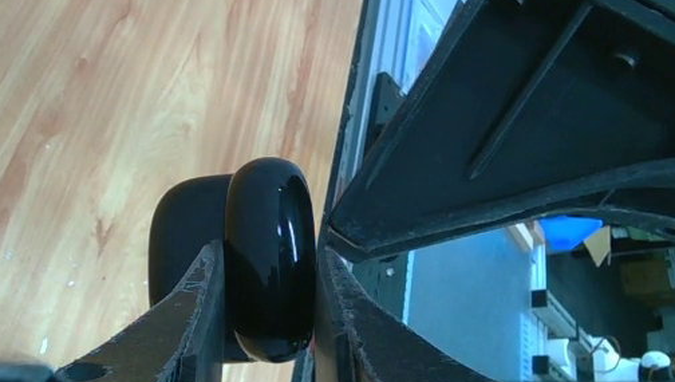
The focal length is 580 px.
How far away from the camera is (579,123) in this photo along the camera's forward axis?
148 mm

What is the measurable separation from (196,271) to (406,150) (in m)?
0.060

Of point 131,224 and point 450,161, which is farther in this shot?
point 131,224

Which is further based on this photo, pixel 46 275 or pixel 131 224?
pixel 131 224

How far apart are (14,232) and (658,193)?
11.89 inches

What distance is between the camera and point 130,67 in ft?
1.290

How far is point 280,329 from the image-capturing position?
135 millimetres

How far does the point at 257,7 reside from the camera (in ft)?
1.729

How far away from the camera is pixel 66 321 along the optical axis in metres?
0.321

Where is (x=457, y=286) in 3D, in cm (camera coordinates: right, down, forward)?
(15.0, 12.1, 75.7)

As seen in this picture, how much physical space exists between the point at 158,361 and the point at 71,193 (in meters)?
0.296

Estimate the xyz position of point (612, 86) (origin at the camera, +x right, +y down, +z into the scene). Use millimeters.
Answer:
(67, -26, 149)

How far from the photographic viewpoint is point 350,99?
25.12 inches

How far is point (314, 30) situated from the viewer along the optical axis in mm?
599

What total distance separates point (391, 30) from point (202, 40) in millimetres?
345

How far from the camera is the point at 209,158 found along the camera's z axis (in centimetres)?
44.1

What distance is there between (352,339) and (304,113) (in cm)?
47.7

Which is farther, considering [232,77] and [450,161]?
[232,77]

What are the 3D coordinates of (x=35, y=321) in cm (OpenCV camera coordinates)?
(-16.8, 7.2, 30.6)

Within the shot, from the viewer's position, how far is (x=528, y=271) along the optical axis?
0.997 meters

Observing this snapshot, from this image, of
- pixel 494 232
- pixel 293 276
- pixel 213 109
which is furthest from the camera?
pixel 494 232

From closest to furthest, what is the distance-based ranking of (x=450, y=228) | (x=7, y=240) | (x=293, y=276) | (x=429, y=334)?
(x=293, y=276) < (x=450, y=228) < (x=7, y=240) < (x=429, y=334)
